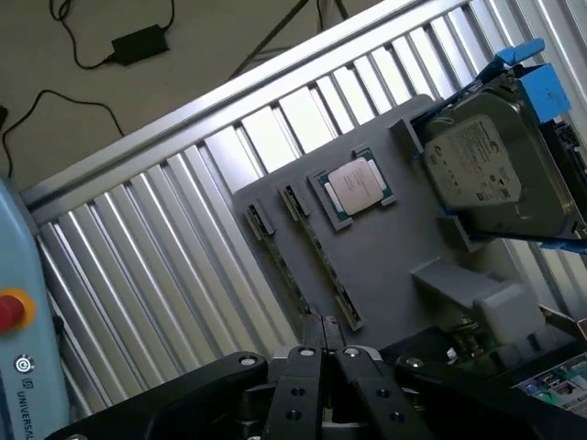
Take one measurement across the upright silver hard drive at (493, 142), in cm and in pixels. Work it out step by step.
Actual size: about 10.2 cm
Edge pixels: (467, 91), (541, 237)
Size in pixels = sqrt((541 - 467)^2 + (237 - 91)^2) = 164 px
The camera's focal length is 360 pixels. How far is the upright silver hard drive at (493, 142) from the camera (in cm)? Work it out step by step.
Depth = focal length * actual size / size in pixels = 360 * 10.2 / 164 = 22.4 cm
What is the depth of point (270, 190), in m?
0.336
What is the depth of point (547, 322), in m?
0.256
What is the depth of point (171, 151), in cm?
34.3
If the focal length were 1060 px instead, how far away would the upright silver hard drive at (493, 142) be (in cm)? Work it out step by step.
Depth = focal length * actual size / size in pixels = 1060 * 10.2 / 164 = 65.9 cm
